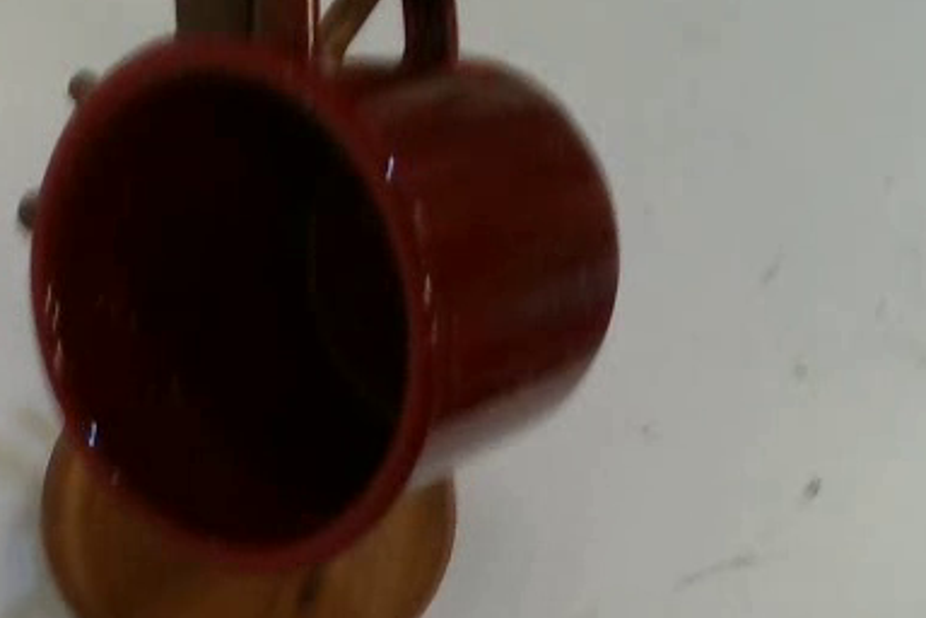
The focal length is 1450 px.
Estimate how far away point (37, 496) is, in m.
0.547
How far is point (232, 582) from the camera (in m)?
0.520
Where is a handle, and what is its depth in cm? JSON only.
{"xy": [290, 22], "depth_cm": 27.1}
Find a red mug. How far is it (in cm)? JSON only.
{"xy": [317, 276], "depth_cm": 36.1}
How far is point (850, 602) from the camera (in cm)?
52.1
